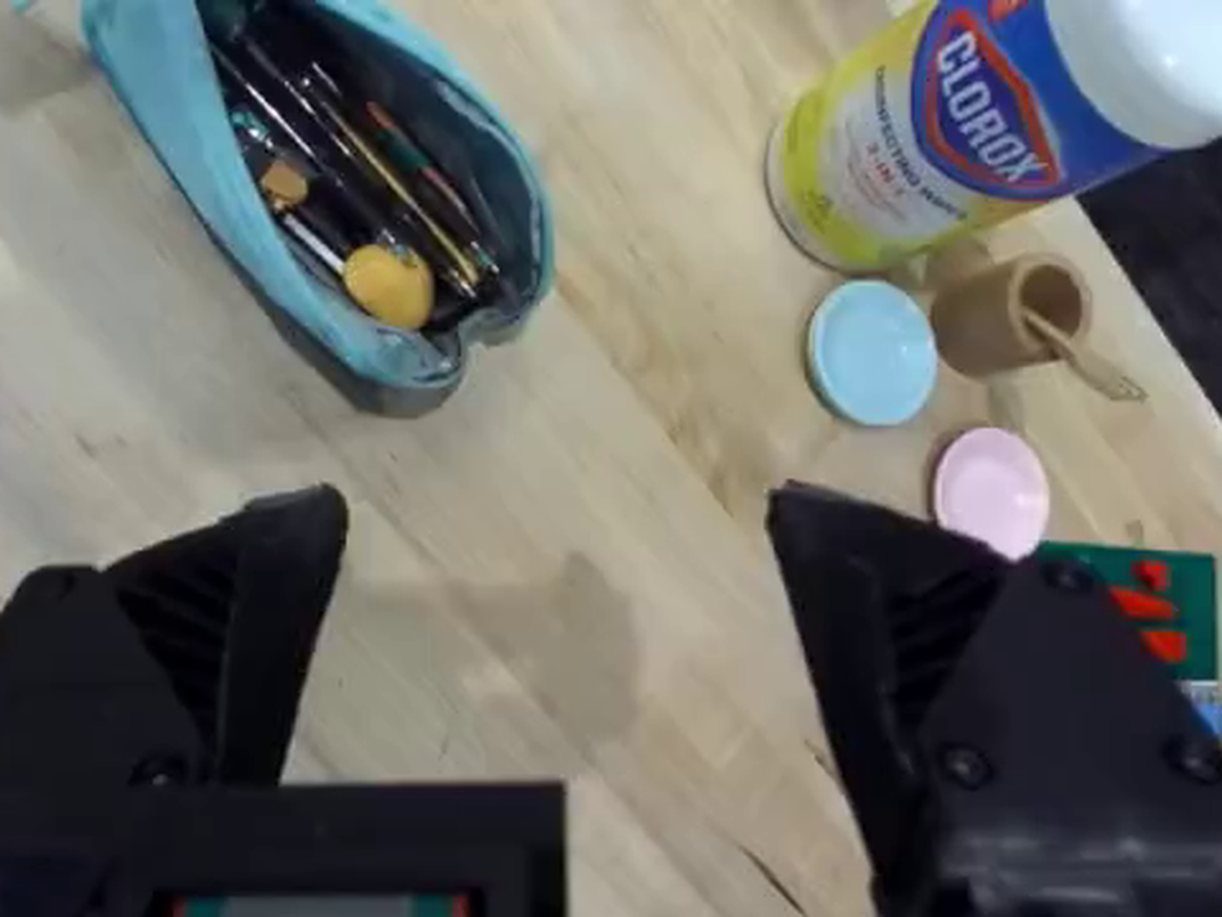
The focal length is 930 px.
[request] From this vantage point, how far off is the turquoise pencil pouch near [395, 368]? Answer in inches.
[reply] Depth: 14.2 in.
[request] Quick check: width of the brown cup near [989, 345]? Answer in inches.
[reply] I'd estimate 2.1 in.
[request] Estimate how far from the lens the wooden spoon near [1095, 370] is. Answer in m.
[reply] About 0.460 m from the camera.
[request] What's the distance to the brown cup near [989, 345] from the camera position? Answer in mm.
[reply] It's about 506 mm away.
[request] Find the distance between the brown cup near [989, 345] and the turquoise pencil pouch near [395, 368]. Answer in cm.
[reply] ~33.2 cm
